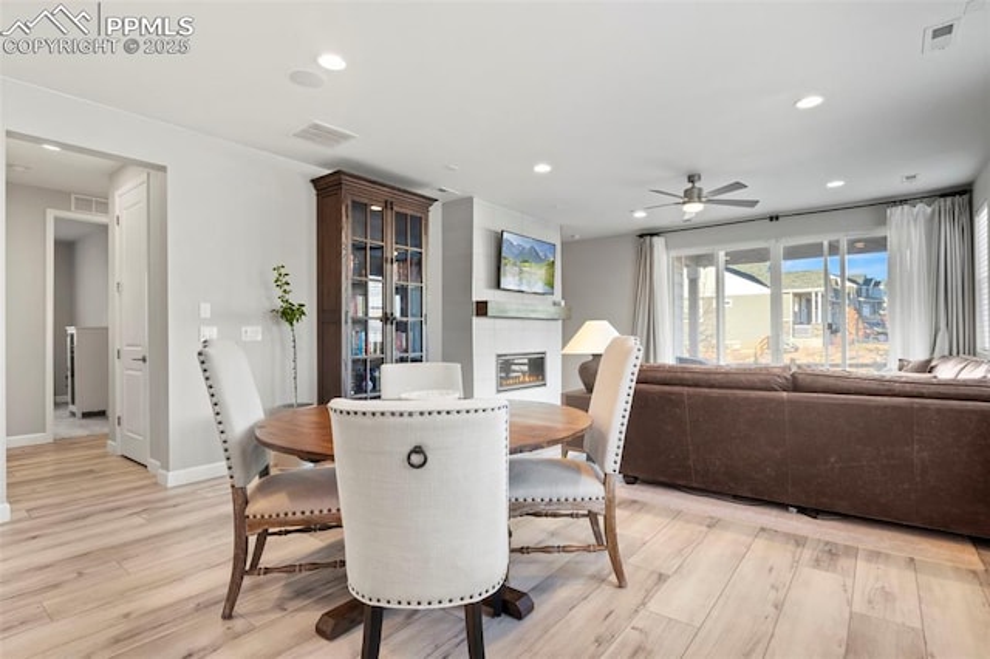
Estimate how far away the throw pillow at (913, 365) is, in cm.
471.5
